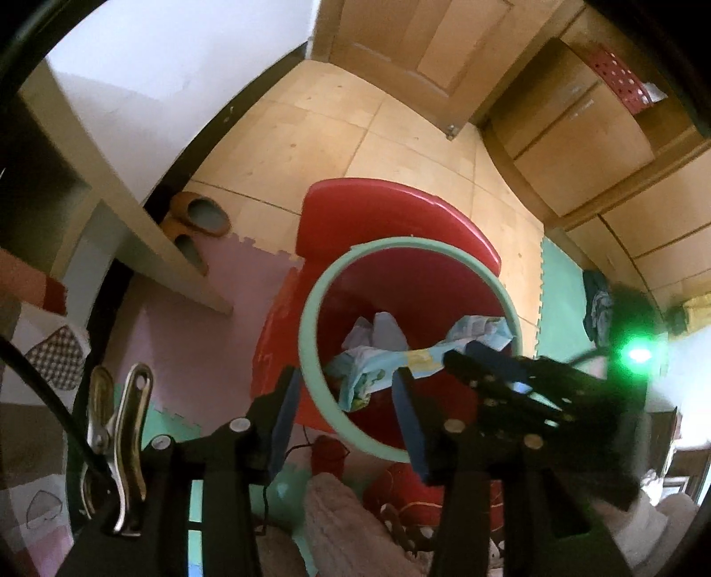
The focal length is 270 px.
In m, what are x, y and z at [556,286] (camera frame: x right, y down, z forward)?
(0.974, -0.075, 0.974)

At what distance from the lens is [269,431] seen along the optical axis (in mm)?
77

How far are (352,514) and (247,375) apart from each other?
42.5cm

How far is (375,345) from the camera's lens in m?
0.447

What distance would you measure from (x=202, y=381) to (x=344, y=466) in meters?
0.441

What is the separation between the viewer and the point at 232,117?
30.35 inches

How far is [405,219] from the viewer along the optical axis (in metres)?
0.315

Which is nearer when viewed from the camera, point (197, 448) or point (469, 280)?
point (197, 448)

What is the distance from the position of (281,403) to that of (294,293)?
1.283ft

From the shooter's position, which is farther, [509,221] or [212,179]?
[509,221]

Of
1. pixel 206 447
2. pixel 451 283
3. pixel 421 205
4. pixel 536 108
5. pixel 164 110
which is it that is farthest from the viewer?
pixel 536 108

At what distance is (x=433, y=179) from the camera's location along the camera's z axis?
922mm

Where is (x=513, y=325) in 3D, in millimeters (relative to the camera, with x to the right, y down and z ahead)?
(193, 25, 268)

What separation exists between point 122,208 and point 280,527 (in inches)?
32.68

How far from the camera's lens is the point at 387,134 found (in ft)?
3.058

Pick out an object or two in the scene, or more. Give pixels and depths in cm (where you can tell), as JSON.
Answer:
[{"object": "crumpled light-blue printed wrapper", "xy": [369, 377], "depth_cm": 23.6}, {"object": "dark cloth", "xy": [598, 306]}]

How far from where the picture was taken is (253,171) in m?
0.783

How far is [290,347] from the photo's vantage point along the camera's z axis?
456 millimetres
